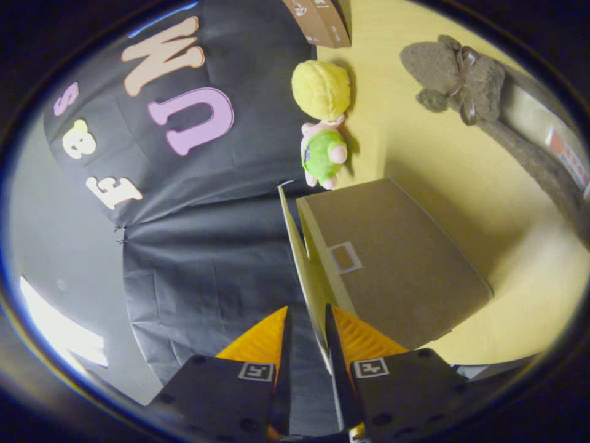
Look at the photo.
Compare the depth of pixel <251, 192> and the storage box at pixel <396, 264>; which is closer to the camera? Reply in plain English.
In the comparison between pixel <251, 192> and the storage box at pixel <396, 264>, the closer to the camera is the storage box at pixel <396, 264>.
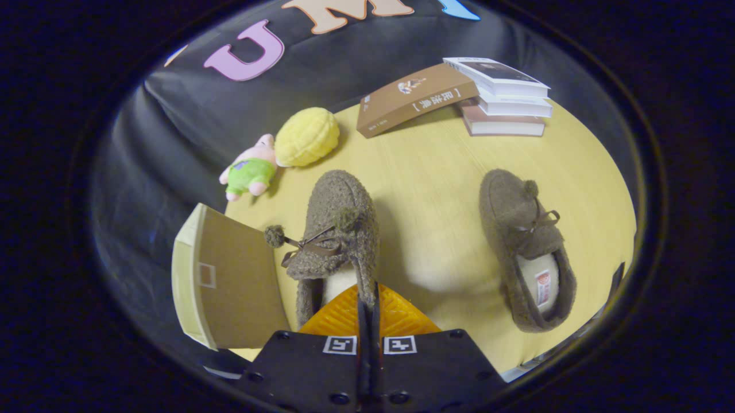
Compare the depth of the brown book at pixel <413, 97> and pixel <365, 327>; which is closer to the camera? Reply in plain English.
In the comparison between the brown book at pixel <413, 97> and pixel <365, 327>, the closer to the camera is pixel <365, 327>.
